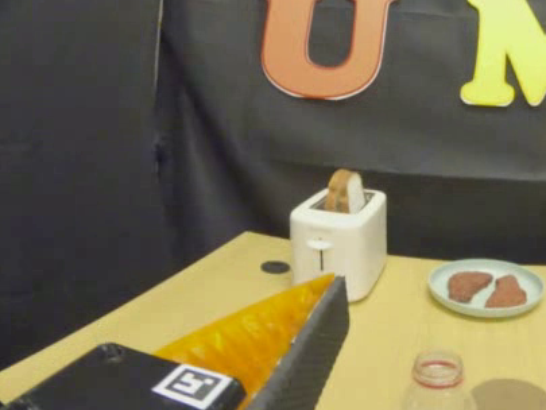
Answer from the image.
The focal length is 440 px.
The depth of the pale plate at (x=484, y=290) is 0.651 m.
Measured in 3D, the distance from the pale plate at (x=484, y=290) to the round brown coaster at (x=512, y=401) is 0.303 m.
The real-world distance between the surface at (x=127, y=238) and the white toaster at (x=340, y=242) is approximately 0.588 m.
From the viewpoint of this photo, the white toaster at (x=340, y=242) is 0.659 m away.
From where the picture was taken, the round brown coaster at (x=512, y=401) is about 0.380 m away.
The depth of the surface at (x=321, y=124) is 0.929 m.
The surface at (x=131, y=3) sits 0.894 m from the camera.
